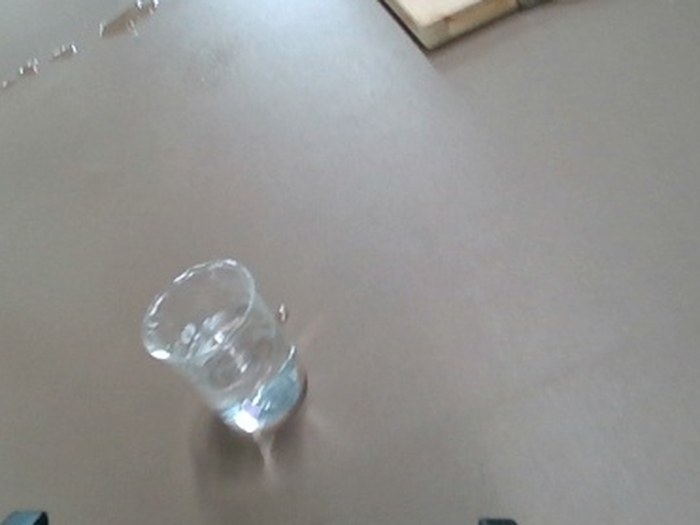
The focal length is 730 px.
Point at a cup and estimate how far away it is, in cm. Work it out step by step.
Pixel: (227, 376)
Edges: (193, 386), (270, 309)
Span in pixels = √((270 − 193)² + (386 − 309)²) = 109 px
Physical span ≈ 4.3 cm
Distance from the camera = focal length × physical span / span in pixels = 730 × 4.3 / 109 = 28.8 cm
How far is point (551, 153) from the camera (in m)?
0.354
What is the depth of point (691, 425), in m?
0.247
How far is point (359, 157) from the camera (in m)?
0.405
